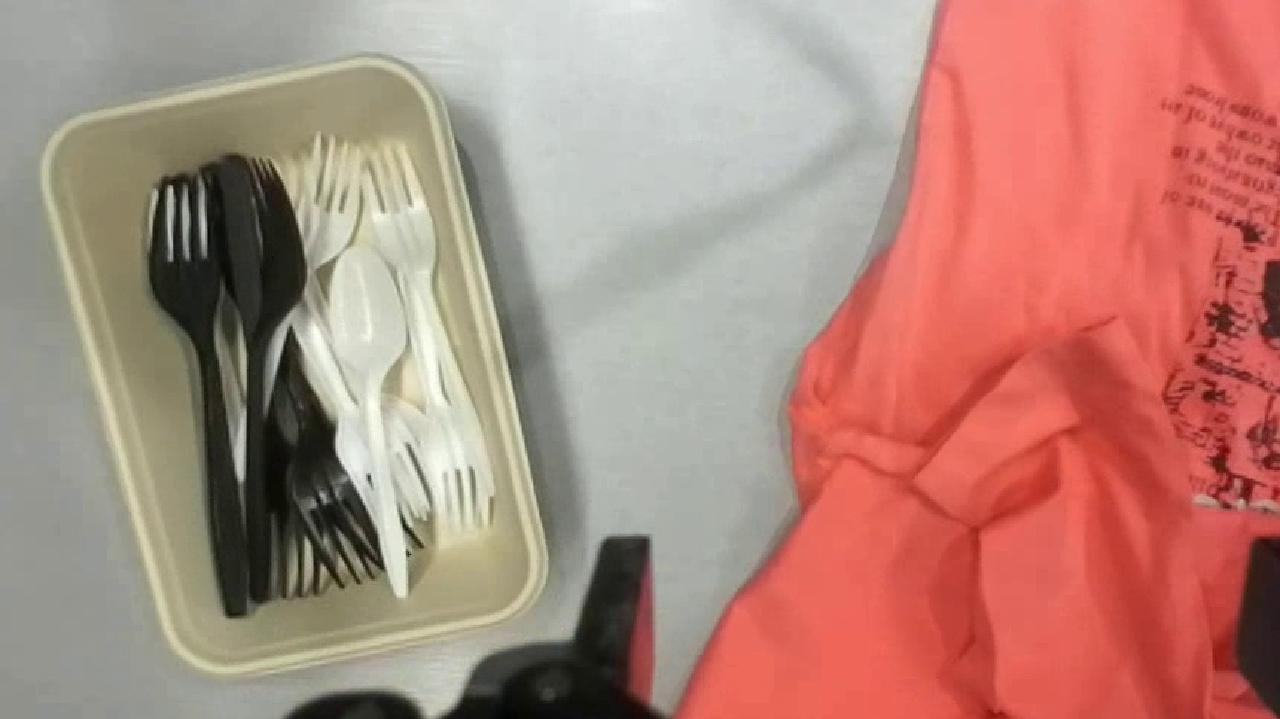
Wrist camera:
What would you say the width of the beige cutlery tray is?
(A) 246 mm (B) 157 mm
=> B
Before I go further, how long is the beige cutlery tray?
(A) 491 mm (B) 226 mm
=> B
